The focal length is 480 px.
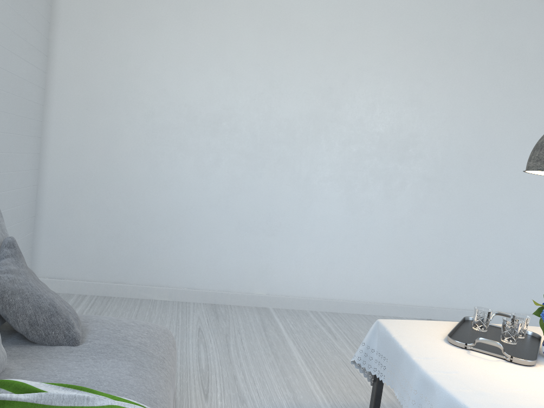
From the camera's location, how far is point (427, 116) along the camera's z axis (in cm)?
514

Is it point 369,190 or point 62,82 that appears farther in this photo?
point 369,190

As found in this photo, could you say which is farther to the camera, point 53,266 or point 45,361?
point 53,266

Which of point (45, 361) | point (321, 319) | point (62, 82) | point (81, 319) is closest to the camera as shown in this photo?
point (45, 361)

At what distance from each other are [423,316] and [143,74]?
3899 millimetres

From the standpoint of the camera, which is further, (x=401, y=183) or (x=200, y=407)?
(x=401, y=183)

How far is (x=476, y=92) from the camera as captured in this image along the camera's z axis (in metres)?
5.21

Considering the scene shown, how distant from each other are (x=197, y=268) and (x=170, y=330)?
0.95 metres

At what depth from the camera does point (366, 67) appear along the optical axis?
4970 mm

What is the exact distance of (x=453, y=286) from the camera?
17.7 ft

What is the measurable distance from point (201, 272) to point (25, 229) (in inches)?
65.6

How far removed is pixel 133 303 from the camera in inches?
181

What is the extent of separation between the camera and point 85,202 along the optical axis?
181 inches

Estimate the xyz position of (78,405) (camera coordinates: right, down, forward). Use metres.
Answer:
(-0.66, 0.69, 1.63)

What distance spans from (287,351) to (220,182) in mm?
1821

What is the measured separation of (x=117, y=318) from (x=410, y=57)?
3960 mm

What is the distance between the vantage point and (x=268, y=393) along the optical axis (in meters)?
3.10

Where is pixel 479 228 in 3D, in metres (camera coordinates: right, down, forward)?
(2.33, 0.28, 5.38)

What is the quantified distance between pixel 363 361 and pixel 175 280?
2755mm

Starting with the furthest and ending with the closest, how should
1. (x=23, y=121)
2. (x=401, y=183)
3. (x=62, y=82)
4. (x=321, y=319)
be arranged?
(x=401, y=183) > (x=321, y=319) > (x=62, y=82) > (x=23, y=121)

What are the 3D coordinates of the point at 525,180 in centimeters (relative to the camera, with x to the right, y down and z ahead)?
(286, -26, 543)

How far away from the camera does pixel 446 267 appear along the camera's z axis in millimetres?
5357

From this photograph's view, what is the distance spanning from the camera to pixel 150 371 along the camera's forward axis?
2.15 meters
